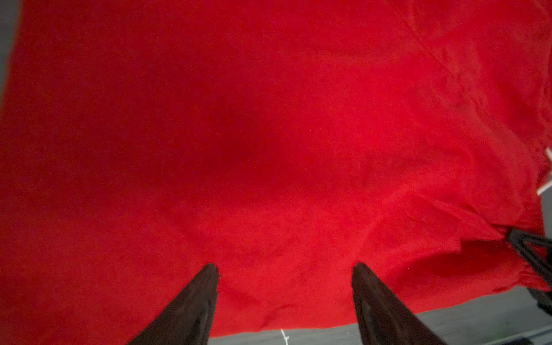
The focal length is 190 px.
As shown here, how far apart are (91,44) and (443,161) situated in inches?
10.87

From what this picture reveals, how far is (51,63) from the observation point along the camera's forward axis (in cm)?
11.3

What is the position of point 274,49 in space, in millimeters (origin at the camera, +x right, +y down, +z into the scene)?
(-5, -80, 142)

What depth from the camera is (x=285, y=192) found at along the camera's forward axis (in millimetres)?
150

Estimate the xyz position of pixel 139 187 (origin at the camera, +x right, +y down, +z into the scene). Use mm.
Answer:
(-98, 13, 133)

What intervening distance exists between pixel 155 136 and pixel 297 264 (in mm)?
143

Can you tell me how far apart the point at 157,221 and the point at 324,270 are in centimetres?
14.0

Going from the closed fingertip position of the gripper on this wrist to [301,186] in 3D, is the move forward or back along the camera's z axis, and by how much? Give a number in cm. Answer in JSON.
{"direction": "forward", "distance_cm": 5.7}

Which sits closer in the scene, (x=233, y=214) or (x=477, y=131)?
(x=233, y=214)

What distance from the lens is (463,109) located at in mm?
174

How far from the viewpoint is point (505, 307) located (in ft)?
1.019

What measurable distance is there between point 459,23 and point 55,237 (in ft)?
1.097

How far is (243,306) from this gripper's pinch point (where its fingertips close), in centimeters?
9.7

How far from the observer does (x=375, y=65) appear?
0.152m

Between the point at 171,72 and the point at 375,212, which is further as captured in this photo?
the point at 375,212

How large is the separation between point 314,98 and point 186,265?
0.512 ft

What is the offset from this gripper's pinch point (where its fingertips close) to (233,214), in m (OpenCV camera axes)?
(-0.035, -0.017, 0.054)

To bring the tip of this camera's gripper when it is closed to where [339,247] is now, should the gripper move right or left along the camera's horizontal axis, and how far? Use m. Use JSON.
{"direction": "right", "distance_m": 0.051}

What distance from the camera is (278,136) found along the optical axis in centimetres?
14.8

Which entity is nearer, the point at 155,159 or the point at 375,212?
the point at 155,159

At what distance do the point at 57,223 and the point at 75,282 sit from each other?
3.9cm

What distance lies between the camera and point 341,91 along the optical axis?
0.152 metres

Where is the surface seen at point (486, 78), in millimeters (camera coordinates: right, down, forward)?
(191, -76, 179)

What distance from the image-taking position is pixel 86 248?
0.129 metres

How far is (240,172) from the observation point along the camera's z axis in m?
0.146
